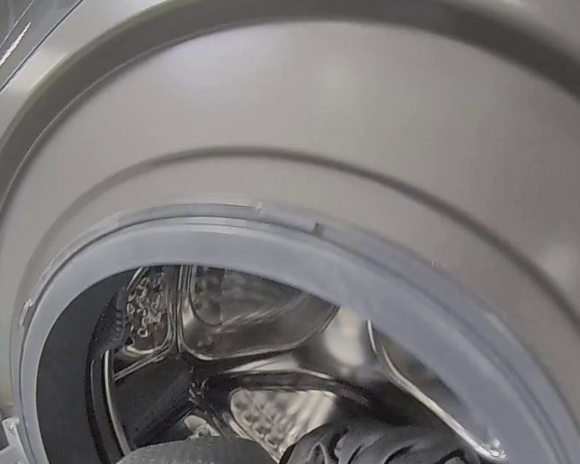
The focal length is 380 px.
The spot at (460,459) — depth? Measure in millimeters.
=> 302 millimeters
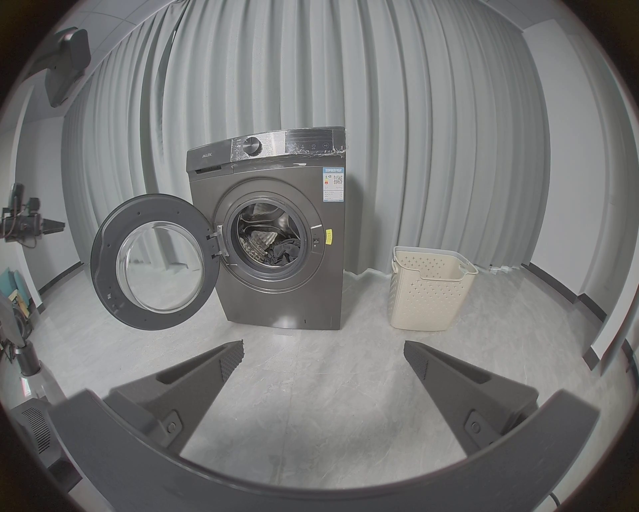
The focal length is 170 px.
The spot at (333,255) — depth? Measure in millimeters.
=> 639 millimeters
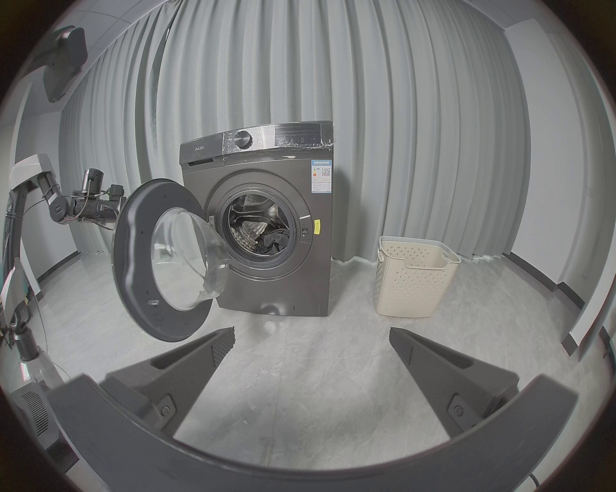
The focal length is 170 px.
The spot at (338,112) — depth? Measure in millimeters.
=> 883 millimeters
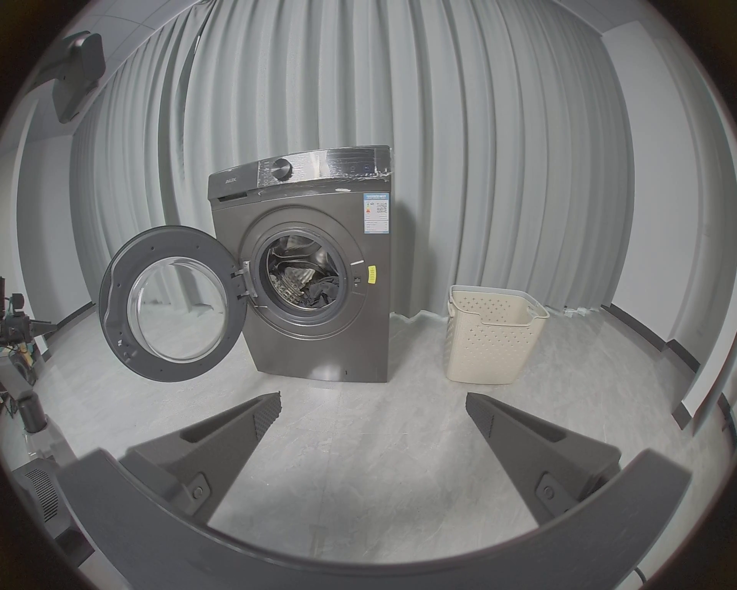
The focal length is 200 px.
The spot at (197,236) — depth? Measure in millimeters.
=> 445 millimeters
